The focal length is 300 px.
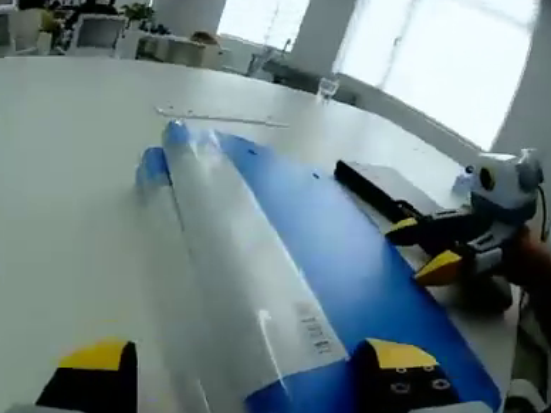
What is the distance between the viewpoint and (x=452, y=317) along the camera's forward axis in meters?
0.263

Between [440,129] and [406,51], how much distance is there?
0.796 m

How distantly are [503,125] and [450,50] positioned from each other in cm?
77.7

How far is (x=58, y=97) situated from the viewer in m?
0.388

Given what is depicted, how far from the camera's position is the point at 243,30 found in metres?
3.957

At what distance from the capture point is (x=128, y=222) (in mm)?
218

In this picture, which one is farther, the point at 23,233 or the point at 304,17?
the point at 304,17

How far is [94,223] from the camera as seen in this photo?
20.1cm

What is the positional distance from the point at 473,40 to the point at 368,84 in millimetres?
1160

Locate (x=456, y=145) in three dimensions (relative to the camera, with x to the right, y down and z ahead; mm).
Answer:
(1504, -496, 2116)

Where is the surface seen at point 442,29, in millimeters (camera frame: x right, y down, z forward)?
(1501, -1539, 1993)

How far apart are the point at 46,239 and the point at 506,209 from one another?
0.431 metres

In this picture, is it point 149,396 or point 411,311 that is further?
point 411,311

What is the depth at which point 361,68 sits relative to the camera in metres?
2.702

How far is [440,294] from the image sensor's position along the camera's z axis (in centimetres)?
29.3

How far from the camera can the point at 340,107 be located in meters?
1.400

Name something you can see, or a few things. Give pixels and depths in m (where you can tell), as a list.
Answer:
- black folder [382, 186]: 0.439 m
- blue folder [297, 257]
- thin clear strip [219, 115]

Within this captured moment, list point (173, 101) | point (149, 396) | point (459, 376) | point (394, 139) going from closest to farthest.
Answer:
point (149, 396) → point (459, 376) → point (173, 101) → point (394, 139)
